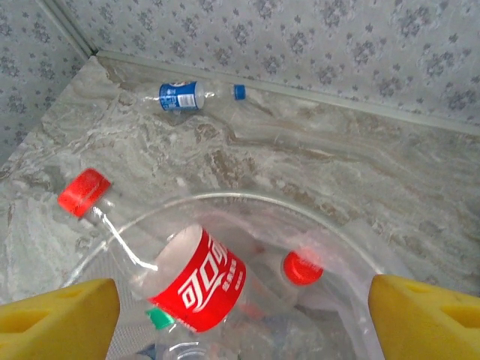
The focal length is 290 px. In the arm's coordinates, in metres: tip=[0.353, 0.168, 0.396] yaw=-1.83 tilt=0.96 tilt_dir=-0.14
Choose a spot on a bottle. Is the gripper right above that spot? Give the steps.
Bottle: pixel (174, 265)
Where the gripper would land: (279, 321)
Offset right in the picture ≈ -0.058 m
Offset up in the picture ≈ 0.029 m
Picture right, in the arm's axes = (cos(yaw), sin(yaw)) = (cos(-1.83), sin(-1.83)) = (-0.256, -0.967)
Picture up, in the arm's axes = (-sin(yaw), cos(yaw)) = (0.967, -0.256)
Move = offset right · picture right + offset up · picture up = -0.058 · (-0.256, -0.967) + 0.029 · (0.967, -0.256) = (0.043, 0.049) m
New position = tip + move = (0.353, 0.168) + (0.043, 0.049) = (0.396, 0.217) m
Distance to move = √(0.043² + 0.049²) = 0.065 m
Lined up (within 0.02 m)? 0.065 ≥ 0.02, so no
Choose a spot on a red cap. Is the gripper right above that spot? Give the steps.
Red cap: pixel (91, 184)
Where the gripper would land: (279, 321)
Offset right in the picture ≈ -0.099 m
Offset up in the picture ≈ 0.071 m
Picture right, in the arm's axes = (cos(yaw), sin(yaw)) = (cos(-1.83), sin(-1.83)) = (-0.256, -0.967)
Picture up, in the arm's axes = (-sin(yaw), cos(yaw)) = (0.967, -0.256)
Move = offset right · picture right + offset up · picture up = -0.099 · (-0.256, -0.967) + 0.071 · (0.967, -0.256) = (0.094, 0.078) m
New position = tip + move = (0.353, 0.168) + (0.094, 0.078) = (0.447, 0.246) m
Distance to move = √(0.094² + 0.078²) = 0.122 m
Lined up (within 0.02 m)? 0.122 ≥ 0.02, so no
